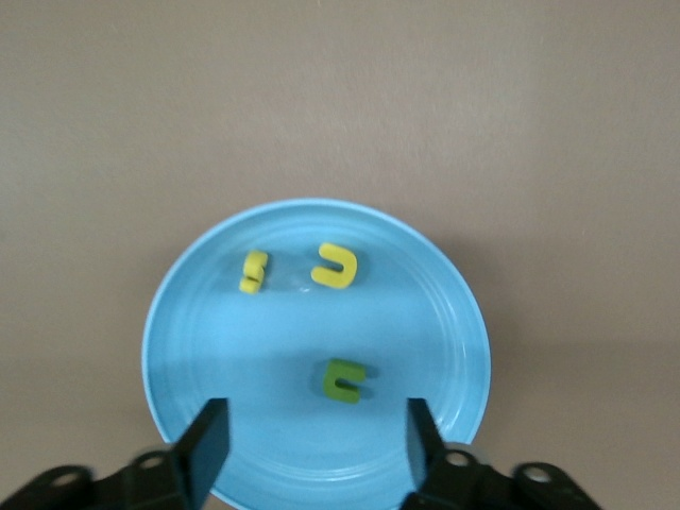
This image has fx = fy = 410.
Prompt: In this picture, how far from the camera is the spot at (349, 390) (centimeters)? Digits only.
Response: 25.0

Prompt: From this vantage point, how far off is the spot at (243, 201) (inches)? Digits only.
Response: 9.7

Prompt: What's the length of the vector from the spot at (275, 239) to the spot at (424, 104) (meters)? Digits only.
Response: 0.114

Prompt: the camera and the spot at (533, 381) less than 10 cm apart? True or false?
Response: False

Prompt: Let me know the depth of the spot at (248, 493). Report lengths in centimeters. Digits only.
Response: 25.3

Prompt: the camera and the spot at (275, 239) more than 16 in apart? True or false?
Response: False

